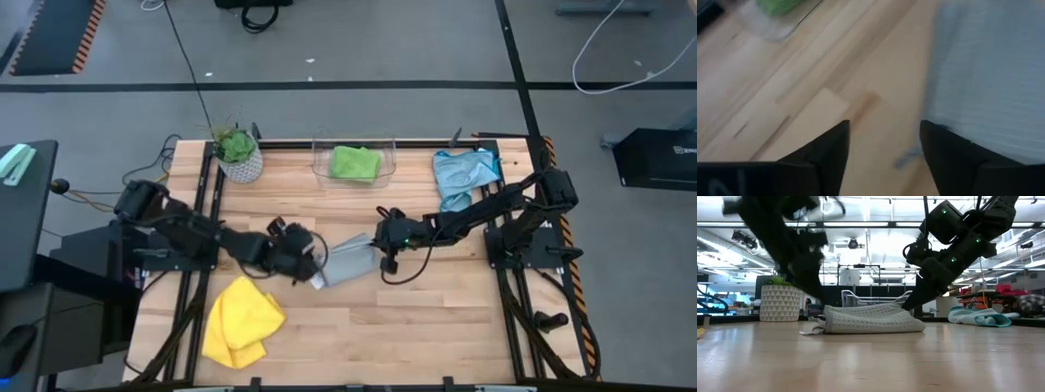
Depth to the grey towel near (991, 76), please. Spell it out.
eighteen centimetres
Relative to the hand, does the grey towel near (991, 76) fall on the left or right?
right
